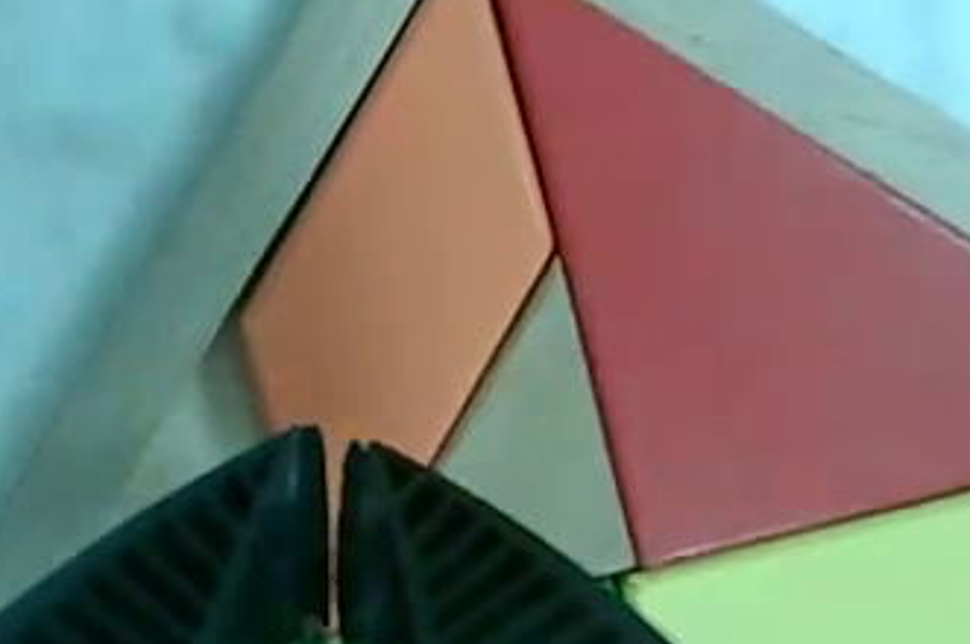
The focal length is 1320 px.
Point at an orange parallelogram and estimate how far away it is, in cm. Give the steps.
Location: (402, 232)
Endpoints: (325, 161), (535, 284)
Size in pixels = sqrt((535 - 325)^2 + (284 - 161)^2) = 243 px
Actual size: about 2.5 cm
Distance = focal length * actual size / size in pixels = 1320 * 2.5 / 243 = 13.6 cm
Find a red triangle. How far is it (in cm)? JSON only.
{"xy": [798, 308], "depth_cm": 14.0}
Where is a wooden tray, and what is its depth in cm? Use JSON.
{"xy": [857, 133], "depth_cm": 14.0}
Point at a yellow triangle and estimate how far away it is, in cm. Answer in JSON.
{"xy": [915, 642], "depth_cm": 14.2}
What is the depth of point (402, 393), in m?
0.14
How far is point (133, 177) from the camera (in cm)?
14.1
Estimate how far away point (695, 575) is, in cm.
14.0
